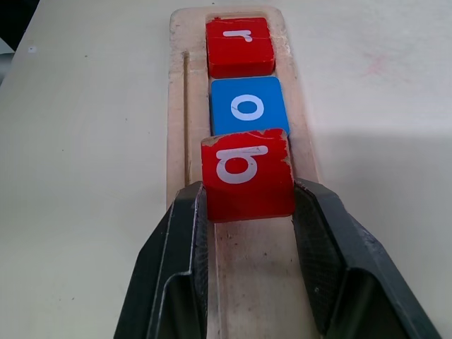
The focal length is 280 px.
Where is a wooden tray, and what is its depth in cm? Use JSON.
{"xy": [258, 298], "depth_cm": 9.0}
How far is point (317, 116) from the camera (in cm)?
12.8
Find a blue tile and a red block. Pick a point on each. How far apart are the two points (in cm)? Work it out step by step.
Blue tile: pixel (247, 104), depth ≈ 11.5 cm
Red block: pixel (247, 169), depth ≈ 9.5 cm
Offset across the image ≈ 2.7 cm
Depth offset = 11.5 - 9.5 = 2.0 cm
Distance = √(offset across the image² + depth offset²) = √(2.7² + 2.0²) = 3.4 cm
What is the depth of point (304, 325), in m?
0.09
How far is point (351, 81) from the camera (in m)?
0.14
